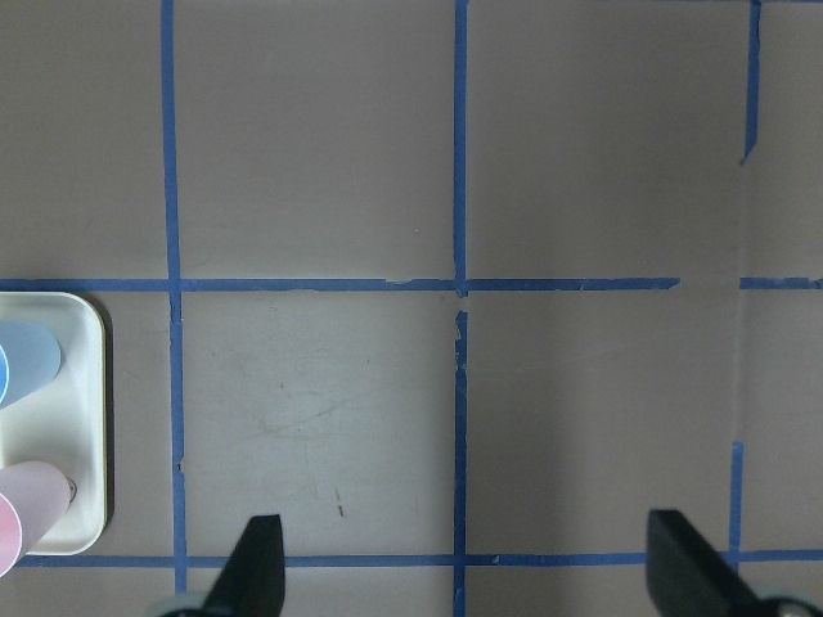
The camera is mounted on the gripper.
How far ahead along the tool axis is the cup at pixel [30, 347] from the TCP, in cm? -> ~29.3 centimetres.
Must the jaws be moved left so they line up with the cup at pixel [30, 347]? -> Yep.
